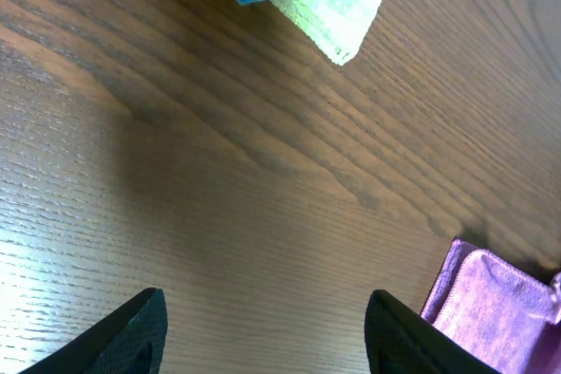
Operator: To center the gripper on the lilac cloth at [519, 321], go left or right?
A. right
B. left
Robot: A
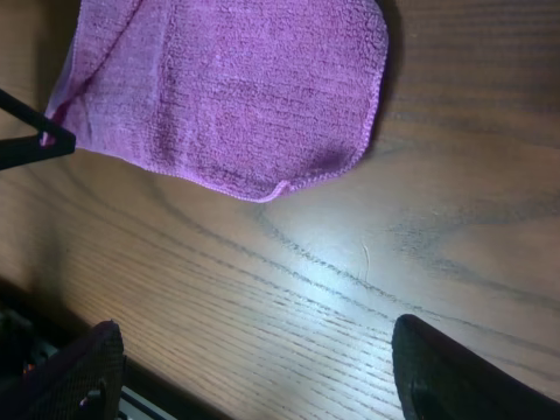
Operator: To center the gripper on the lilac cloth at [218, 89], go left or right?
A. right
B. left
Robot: B
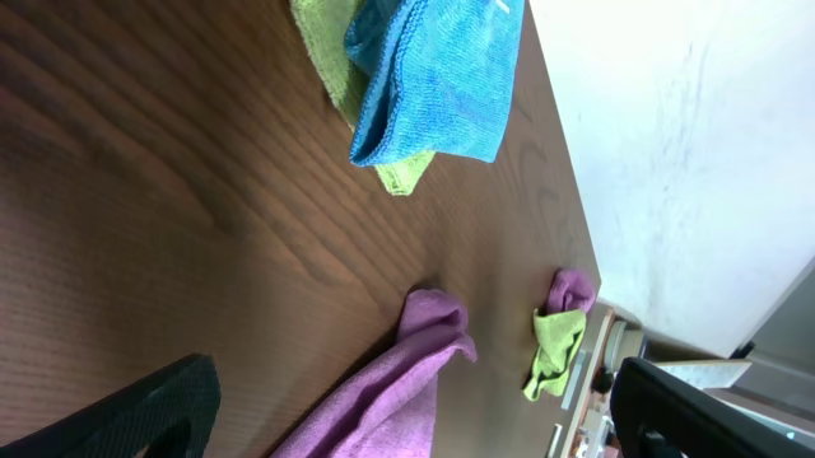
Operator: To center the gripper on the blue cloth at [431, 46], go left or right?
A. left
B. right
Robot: B
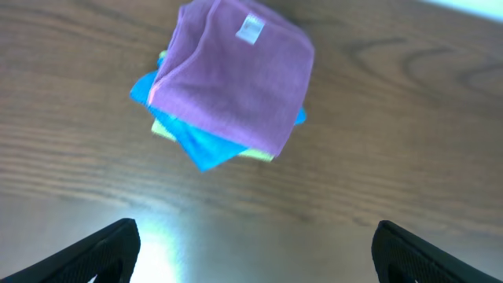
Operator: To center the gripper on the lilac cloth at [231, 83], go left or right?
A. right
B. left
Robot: B
